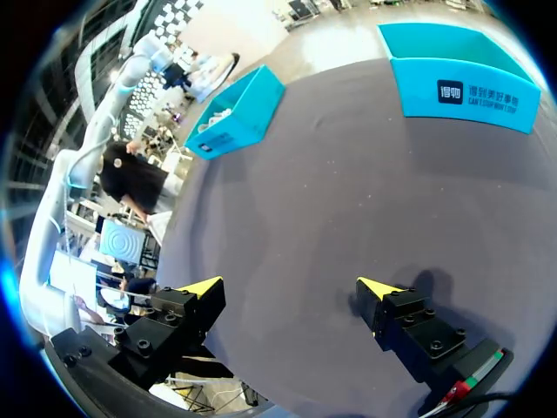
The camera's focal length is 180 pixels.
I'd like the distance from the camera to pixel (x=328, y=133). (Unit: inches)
15.5in
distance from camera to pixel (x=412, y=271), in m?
0.213m
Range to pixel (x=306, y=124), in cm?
44.8cm
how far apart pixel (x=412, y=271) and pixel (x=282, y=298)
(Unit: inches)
9.1in
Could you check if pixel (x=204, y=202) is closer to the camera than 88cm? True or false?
true
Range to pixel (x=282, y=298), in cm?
31.7cm
